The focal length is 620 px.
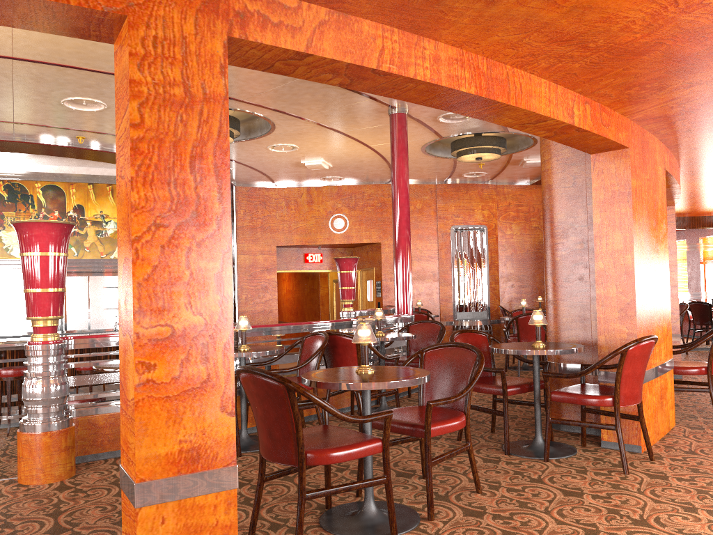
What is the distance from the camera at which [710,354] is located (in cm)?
494

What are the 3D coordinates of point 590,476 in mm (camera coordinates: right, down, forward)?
(1387, 1184, 3656)

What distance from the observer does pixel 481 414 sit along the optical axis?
5558mm

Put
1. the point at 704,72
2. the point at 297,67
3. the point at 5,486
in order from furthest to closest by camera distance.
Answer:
the point at 5,486, the point at 704,72, the point at 297,67

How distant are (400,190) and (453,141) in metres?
2.32

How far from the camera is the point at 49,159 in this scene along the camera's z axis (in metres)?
9.98

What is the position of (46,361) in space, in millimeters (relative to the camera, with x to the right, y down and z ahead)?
(-1944, 533, 3869)

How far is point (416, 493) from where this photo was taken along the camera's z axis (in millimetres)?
3427

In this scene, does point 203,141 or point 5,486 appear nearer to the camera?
point 203,141

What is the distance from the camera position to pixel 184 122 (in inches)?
83.1

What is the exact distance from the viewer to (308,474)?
12.6 ft

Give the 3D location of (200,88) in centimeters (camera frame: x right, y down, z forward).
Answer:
(-54, -65, 215)

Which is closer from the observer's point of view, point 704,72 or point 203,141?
point 203,141

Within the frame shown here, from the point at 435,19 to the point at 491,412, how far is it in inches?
108

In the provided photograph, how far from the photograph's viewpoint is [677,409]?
554 centimetres

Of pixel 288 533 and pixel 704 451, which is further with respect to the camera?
pixel 704 451

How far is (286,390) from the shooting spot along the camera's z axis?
2.56m

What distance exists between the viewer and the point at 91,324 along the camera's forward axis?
10.9 metres

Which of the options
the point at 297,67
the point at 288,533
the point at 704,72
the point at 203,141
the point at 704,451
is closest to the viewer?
the point at 203,141

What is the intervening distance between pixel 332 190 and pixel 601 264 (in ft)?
25.7

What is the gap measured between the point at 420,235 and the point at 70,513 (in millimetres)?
9140

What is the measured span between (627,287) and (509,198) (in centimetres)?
815

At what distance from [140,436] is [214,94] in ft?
3.89
